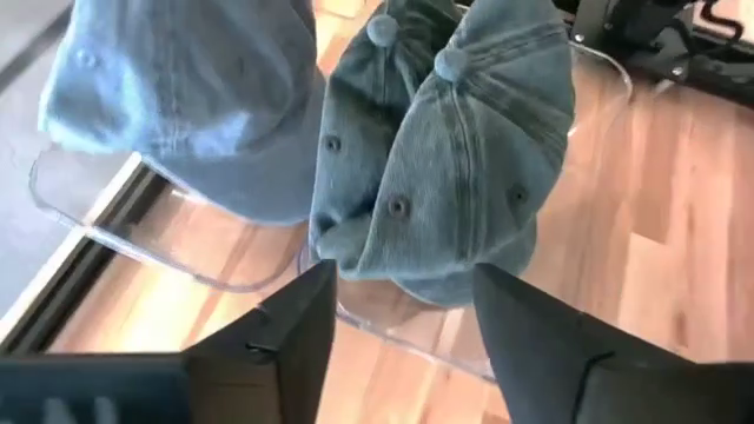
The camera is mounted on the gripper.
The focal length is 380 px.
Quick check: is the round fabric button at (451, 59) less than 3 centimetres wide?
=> yes
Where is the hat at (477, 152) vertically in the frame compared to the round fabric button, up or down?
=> down
